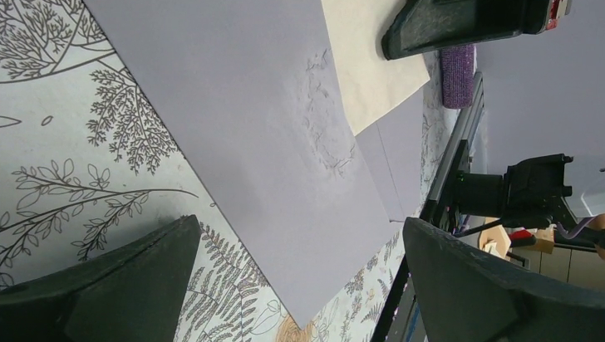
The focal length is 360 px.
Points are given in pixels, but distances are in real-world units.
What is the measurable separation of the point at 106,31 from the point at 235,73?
6.1 centimetres

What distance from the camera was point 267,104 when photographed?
0.190m

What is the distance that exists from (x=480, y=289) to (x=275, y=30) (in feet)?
0.530

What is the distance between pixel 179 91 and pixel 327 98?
11.6 cm

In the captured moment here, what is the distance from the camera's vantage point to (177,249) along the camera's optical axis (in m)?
0.126

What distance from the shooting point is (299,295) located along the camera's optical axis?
0.732 ft

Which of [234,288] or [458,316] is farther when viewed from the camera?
[234,288]

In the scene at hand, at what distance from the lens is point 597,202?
0.401m

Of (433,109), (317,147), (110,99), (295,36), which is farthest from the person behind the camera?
(433,109)

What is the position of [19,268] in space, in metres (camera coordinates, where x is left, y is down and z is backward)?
(0.083, 0.029, -0.103)

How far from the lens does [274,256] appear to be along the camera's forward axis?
0.658ft

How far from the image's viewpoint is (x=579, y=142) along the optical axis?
718 mm

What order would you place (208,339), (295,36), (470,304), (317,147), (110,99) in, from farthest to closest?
(317,147), (295,36), (208,339), (110,99), (470,304)

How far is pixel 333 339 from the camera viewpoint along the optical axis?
0.264m

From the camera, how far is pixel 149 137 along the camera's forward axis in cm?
13.6

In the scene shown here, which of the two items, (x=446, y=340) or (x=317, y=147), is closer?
(x=446, y=340)

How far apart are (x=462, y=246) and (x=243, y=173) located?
0.353ft

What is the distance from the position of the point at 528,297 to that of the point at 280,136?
0.151 metres

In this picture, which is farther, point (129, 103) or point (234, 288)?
point (234, 288)

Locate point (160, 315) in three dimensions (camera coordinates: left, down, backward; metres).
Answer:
(0.045, 0.046, -0.111)

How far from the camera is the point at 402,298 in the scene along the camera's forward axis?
386 millimetres

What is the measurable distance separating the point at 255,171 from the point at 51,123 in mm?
94

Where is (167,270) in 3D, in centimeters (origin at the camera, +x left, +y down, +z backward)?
(4.5, 3.3, -11.7)
